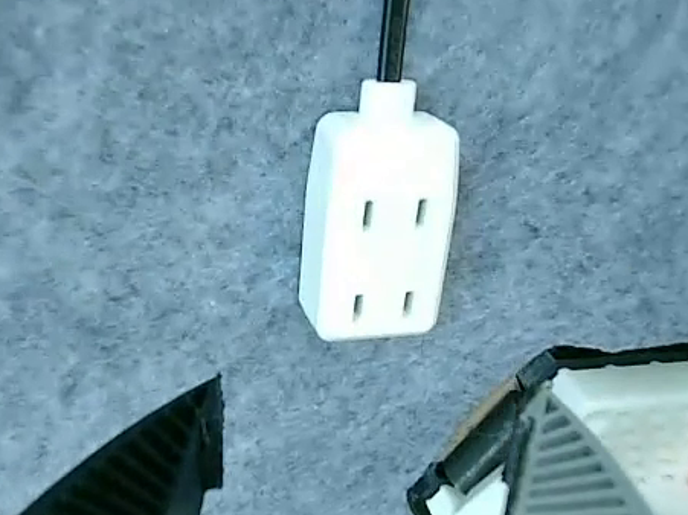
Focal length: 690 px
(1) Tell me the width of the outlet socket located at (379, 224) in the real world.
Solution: 3.2 centimeters
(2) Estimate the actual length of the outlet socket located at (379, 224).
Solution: 5.6 centimeters
